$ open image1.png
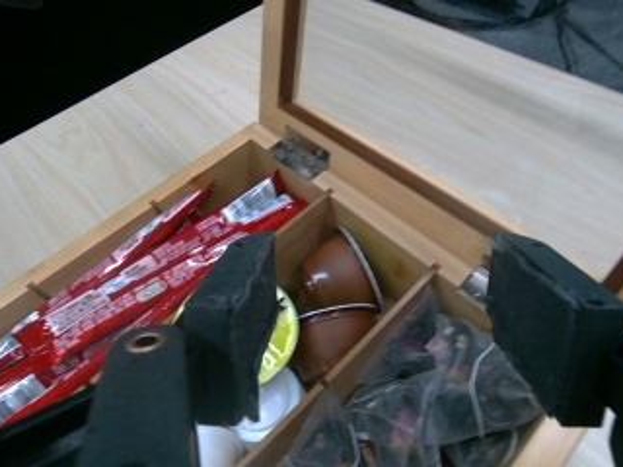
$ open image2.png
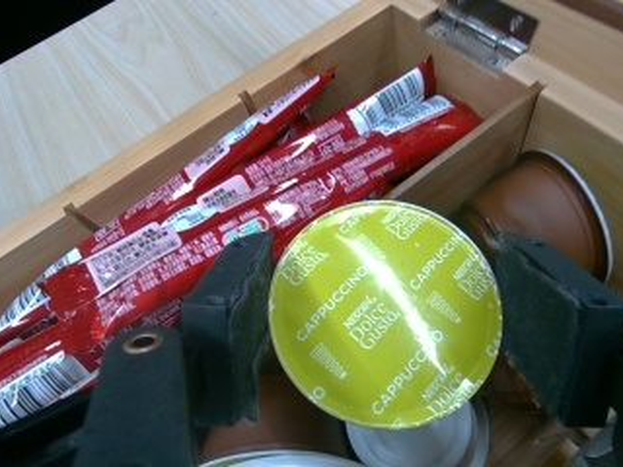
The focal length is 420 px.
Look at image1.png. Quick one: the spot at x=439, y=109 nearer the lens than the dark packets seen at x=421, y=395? no
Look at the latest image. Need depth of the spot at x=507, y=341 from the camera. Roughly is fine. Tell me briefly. It's roughly 9 centimeters from the lens.
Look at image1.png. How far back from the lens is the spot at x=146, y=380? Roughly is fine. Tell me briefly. About 6 centimeters from the camera.
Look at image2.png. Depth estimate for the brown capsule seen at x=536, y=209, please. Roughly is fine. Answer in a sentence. The camera is 12 centimeters from the brown capsule seen at x=536, y=209.
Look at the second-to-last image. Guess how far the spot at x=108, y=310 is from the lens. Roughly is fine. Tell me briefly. Its depth is about 20 centimeters.
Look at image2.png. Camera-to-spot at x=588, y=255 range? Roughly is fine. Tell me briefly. Estimated at 12 centimeters.
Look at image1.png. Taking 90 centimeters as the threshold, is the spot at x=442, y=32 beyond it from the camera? no
